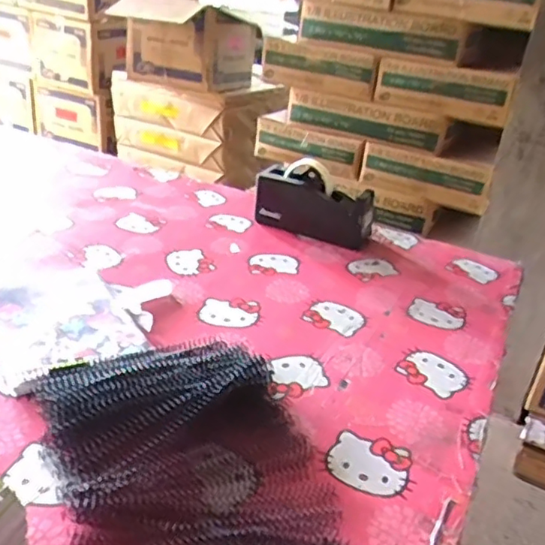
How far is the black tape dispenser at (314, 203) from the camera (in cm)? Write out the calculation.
Endpoints: (256, 182), (373, 216)
Actual size ~ 21.4 cm
Size in pixels = sqrt((373 - 256)**2 + (216 - 182)**2) = 122 px
Focal length ~ 580 px
Depth = focal length * actual size / size in pixels = 580 * 21.4 / 122 = 101.7 cm
